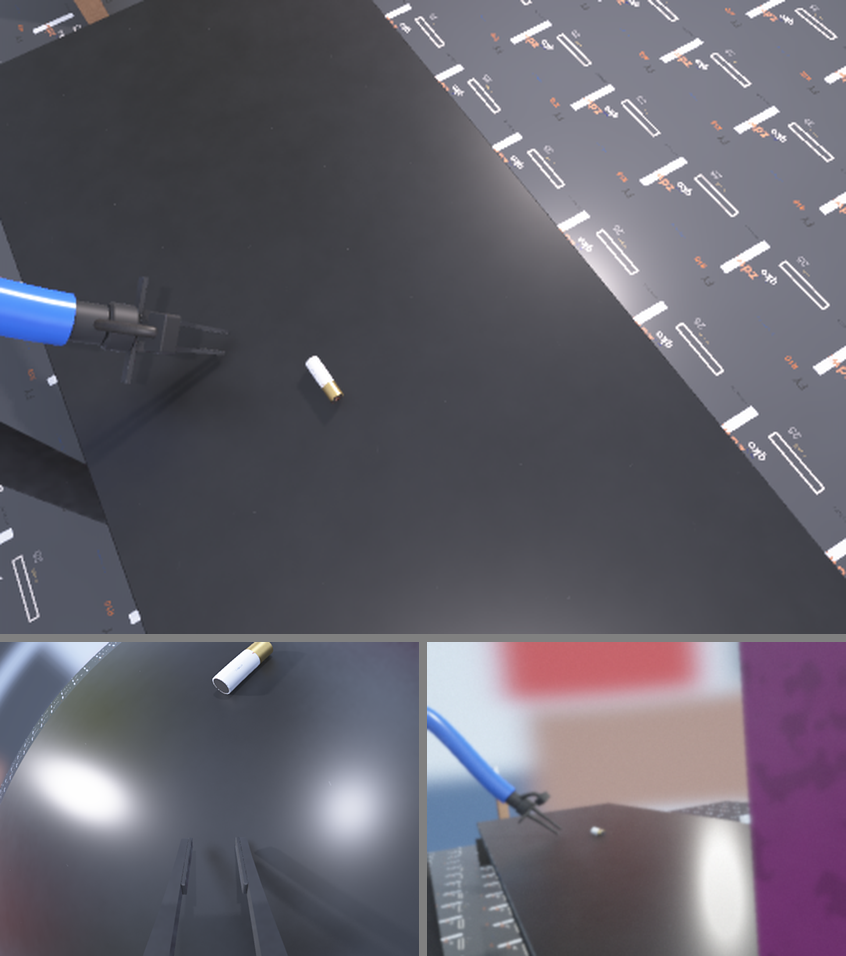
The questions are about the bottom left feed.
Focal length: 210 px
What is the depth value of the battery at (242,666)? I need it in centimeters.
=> 14.6
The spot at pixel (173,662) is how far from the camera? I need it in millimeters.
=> 216
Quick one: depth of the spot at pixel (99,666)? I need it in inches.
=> 13.5
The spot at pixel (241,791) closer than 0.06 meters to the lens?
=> No
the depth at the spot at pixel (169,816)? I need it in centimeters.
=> 14.0
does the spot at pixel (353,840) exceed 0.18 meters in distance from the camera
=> No
